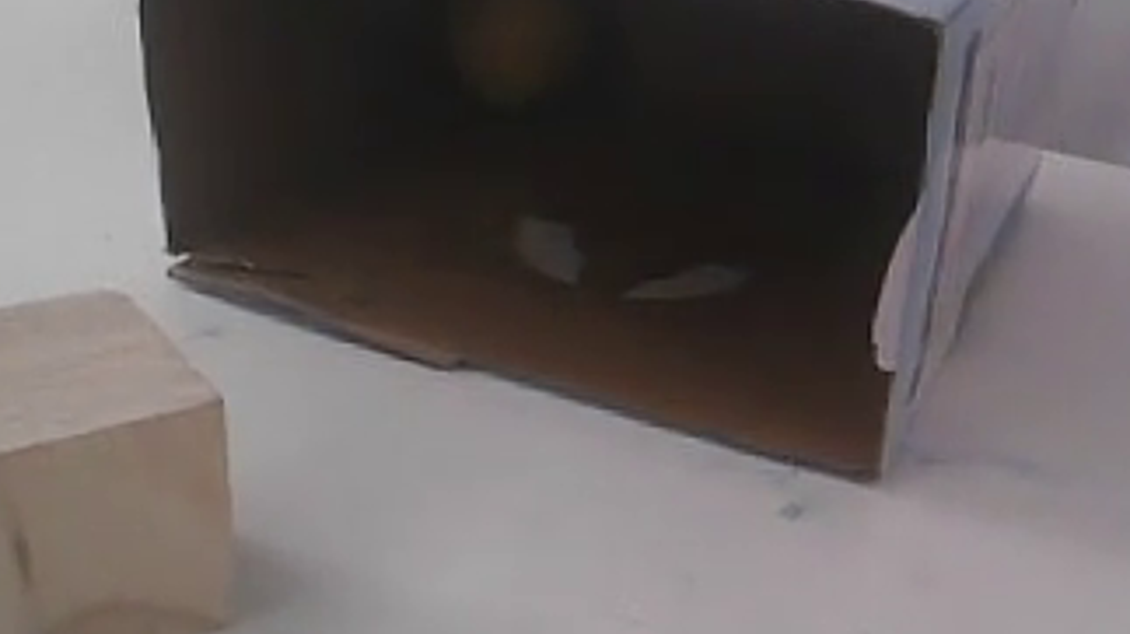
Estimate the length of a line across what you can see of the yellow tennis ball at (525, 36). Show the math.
Real size ≈ 4.9 cm
Endpoints: (453, 36), (582, 36)
Apparent size = 582 - 453 = 129 px
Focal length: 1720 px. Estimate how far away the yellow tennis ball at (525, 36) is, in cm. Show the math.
Depth = focal length * real size / apparent size = 1720 * 4.9 / 129 = 65.3 cm
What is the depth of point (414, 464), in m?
0.47
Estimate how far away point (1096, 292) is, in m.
0.60
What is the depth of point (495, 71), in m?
0.65
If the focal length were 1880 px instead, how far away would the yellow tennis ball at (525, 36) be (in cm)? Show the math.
Depth = focal length * real size / apparent size = 1880 * 4.9 / 129 = 71.4 cm
